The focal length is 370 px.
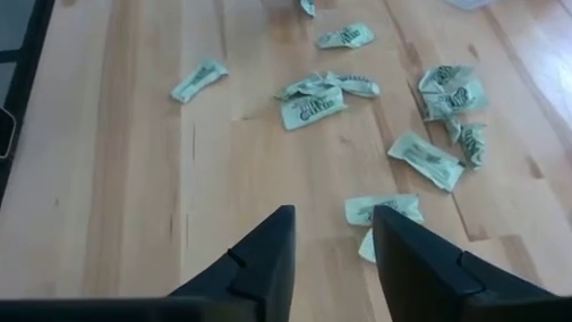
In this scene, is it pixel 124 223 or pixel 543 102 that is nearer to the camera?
pixel 124 223

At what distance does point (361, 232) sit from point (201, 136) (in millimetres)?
163

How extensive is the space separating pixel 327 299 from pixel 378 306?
36mm

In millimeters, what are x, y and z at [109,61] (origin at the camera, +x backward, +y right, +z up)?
(-380, -177, 100)

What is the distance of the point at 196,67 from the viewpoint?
0.375 meters

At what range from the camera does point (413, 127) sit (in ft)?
1.095

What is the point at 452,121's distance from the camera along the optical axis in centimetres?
32.0

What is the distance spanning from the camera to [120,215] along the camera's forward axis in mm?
298

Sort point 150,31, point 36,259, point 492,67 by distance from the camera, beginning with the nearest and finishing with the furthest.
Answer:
point 36,259 < point 492,67 < point 150,31

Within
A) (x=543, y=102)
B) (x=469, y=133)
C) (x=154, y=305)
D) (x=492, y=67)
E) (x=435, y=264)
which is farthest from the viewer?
(x=492, y=67)

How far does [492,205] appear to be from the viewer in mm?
293

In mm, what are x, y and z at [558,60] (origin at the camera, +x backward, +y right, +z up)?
(-372, 290, 106)

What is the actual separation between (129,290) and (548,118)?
1.287 feet

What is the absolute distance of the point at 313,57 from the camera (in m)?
0.379

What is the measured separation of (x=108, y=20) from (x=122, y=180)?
204 millimetres

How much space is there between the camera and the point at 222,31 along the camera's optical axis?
400 mm

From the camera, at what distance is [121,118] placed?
345 millimetres

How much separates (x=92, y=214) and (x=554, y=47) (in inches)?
19.02

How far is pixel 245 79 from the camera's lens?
0.365 m

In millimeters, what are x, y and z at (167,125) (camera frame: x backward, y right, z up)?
(-340, -107, 32)

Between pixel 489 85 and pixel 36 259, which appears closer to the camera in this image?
pixel 36 259

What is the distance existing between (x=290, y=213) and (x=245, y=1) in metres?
0.381

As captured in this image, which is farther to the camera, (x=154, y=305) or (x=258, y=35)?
(x=258, y=35)
